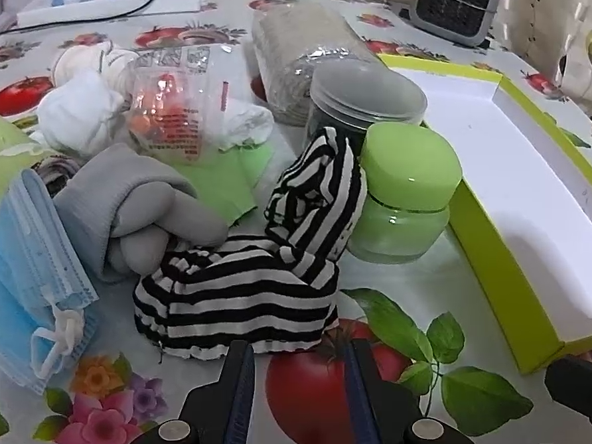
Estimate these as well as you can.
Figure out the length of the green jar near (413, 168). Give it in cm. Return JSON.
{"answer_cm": 7}

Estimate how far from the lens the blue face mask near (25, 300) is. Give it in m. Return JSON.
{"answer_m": 0.13}

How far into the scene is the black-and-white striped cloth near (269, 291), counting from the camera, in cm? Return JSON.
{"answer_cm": 16}

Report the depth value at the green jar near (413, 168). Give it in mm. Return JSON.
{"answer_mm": 178}

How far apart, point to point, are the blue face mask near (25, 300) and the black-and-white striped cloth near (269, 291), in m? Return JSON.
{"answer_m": 0.10}

